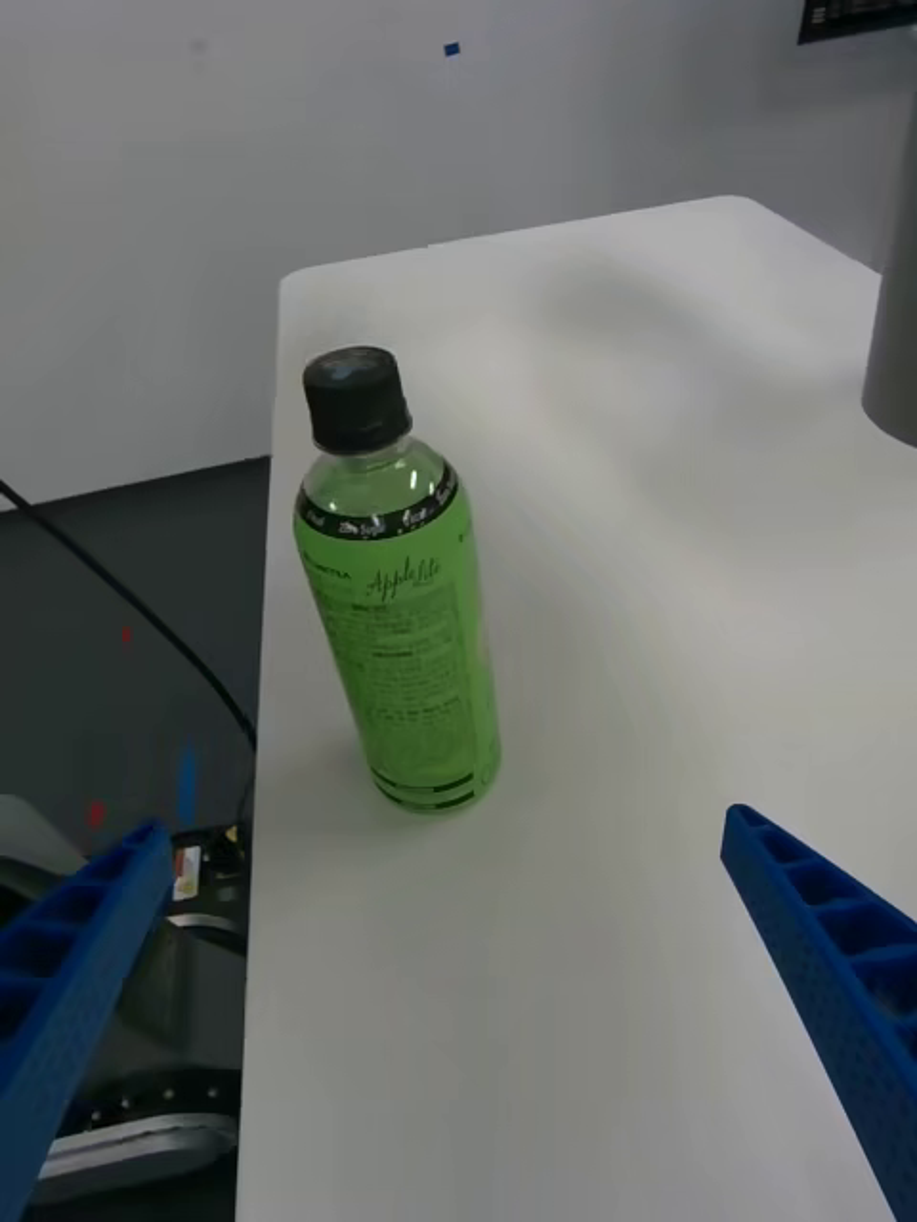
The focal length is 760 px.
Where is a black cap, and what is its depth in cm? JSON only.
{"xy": [348, 401], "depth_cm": 22.2}
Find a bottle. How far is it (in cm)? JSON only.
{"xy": [386, 545], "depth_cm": 23.9}
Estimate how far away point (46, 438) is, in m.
1.828
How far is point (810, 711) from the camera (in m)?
0.365
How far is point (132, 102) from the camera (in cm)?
143.1
